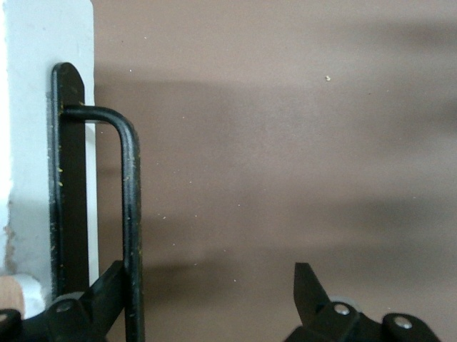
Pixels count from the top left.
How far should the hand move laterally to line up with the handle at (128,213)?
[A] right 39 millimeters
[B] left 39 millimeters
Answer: B
